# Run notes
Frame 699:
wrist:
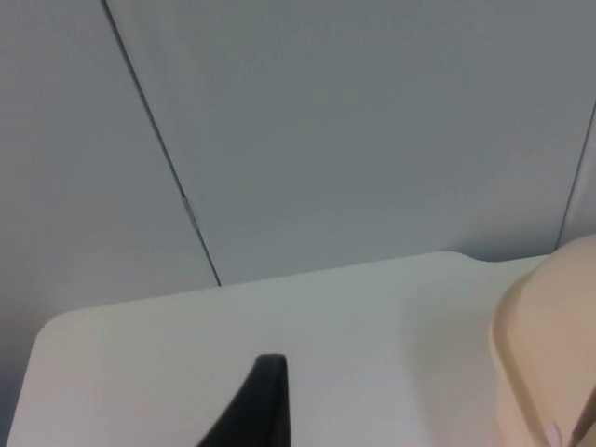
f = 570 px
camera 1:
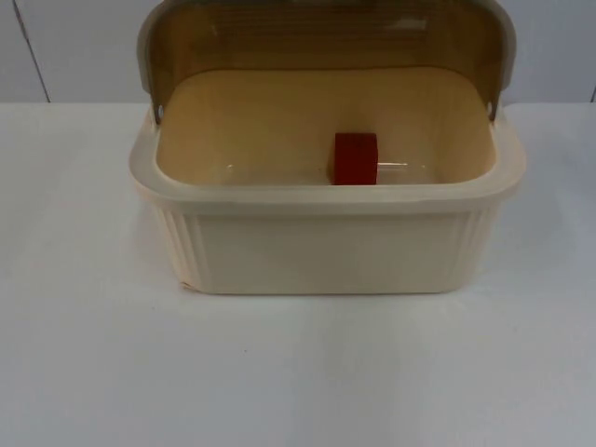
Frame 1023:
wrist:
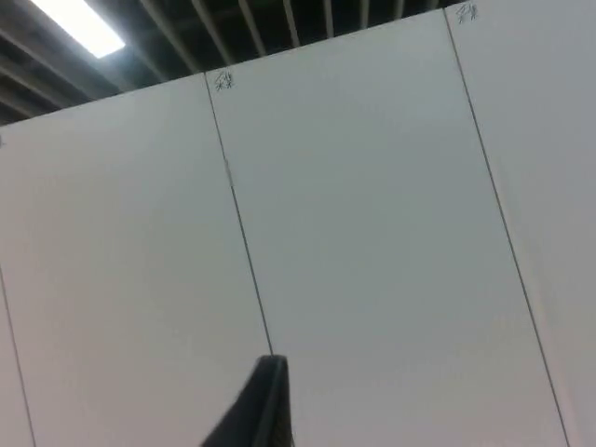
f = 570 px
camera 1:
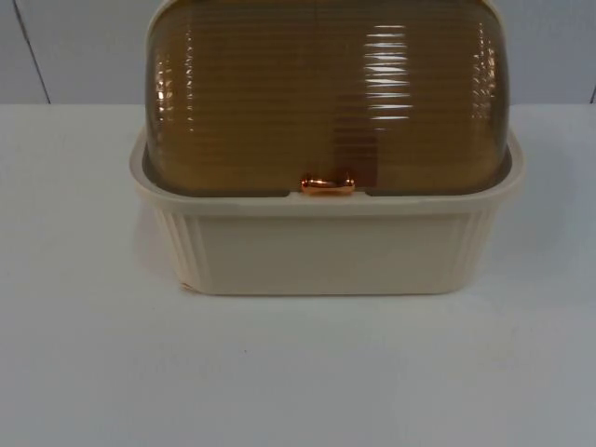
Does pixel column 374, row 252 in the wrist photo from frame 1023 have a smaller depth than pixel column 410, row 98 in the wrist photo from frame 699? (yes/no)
No

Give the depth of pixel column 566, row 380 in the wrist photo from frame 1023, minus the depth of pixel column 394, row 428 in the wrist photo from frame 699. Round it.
31 centimeters

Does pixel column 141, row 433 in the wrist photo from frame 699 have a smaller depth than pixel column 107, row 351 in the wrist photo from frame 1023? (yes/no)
Yes

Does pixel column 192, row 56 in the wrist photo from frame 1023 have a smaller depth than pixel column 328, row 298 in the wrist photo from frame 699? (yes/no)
No

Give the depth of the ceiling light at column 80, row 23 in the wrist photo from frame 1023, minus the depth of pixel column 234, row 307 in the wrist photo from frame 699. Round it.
154 centimeters

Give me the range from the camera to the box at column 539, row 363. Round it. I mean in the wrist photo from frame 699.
38 centimeters

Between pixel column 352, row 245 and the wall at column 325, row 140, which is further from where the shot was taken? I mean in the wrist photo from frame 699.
Pixel column 352, row 245

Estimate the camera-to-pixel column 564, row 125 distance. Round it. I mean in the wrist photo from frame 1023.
87 centimeters

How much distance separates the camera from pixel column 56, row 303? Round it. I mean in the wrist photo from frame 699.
66 centimeters

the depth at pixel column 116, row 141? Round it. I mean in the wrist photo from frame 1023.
99 centimeters

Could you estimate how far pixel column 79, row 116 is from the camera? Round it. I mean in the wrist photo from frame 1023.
100 centimeters

